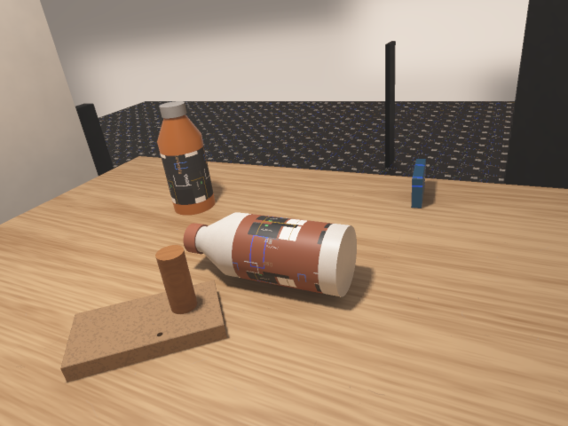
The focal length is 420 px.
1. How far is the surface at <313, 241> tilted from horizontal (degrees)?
32°.
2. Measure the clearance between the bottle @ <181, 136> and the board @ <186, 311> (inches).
6.9 inches.
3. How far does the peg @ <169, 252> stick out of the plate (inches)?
2.1 inches.
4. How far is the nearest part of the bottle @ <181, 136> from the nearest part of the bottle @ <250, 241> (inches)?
4.2 inches.
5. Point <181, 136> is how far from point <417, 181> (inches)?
11.0 inches.
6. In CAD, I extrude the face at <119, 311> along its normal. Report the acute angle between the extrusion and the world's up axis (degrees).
0°.
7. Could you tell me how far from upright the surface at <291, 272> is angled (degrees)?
4°.
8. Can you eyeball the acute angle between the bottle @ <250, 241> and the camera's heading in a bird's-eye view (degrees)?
63°.
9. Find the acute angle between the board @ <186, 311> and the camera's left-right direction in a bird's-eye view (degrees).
15°.
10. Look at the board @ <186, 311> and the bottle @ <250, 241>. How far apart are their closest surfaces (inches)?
0.4 inches.
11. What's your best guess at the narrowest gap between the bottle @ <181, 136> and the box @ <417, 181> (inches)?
9.9 inches.
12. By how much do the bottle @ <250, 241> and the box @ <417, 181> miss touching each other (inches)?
5.5 inches.
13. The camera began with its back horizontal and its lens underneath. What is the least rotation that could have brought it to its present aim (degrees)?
63°.
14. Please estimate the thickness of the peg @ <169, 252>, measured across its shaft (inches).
0.9 inches.
